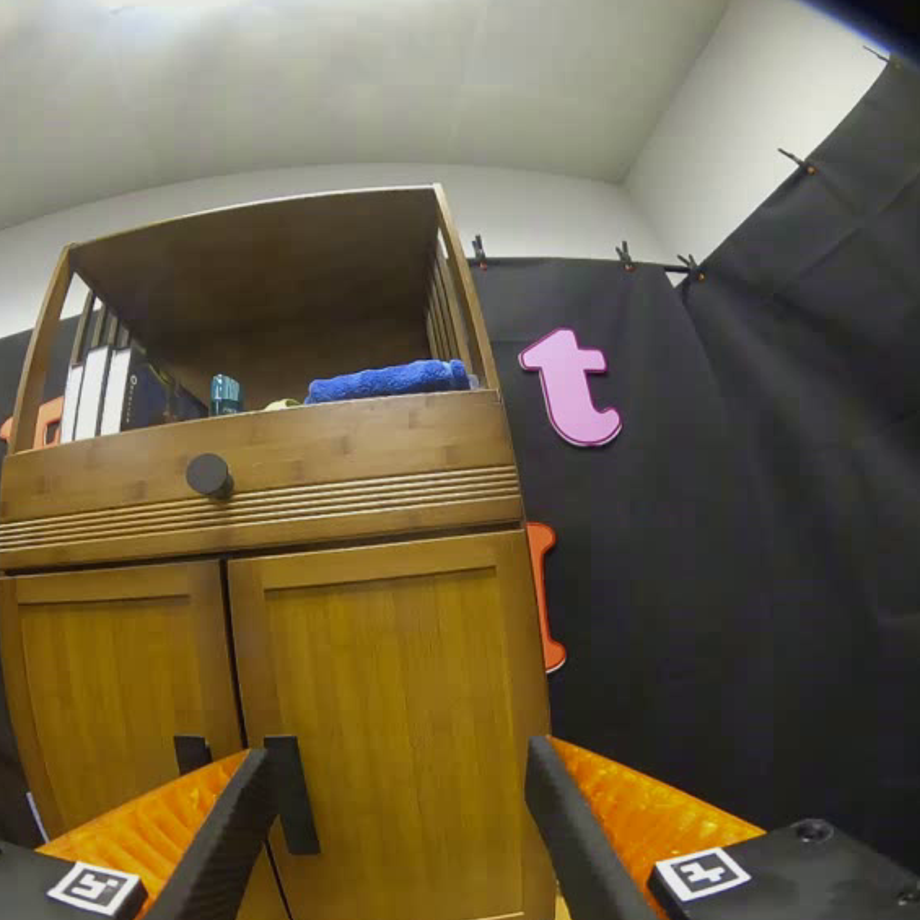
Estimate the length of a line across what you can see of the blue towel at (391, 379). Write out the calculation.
Real size ≈ 17.6 cm
Edge pixels: (310, 387), (466, 372)
Size in the image = sqrt((466 - 310)^2 + (387 - 372)^2) = 157 px
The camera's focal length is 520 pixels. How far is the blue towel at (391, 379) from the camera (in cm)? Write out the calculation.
Distance = focal length * real size / size in the image = 520 * 17.6 / 157 = 58.3 cm
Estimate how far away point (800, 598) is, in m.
0.860
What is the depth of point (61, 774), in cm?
41.4
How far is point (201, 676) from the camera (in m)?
0.452
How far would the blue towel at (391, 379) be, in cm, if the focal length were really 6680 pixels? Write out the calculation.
Distance = focal length * real size / size in the image = 6680 * 17.6 / 157 = 748.8 cm
